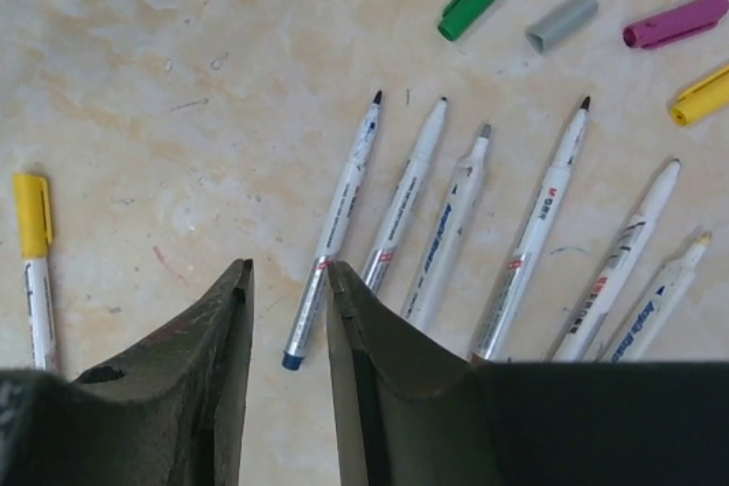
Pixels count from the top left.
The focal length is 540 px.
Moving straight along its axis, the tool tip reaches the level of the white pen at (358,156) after 9 cm.
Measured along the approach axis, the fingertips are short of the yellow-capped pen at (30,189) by 9 cm.
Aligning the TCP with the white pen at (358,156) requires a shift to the right.
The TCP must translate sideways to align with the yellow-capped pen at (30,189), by 13 cm to the left.
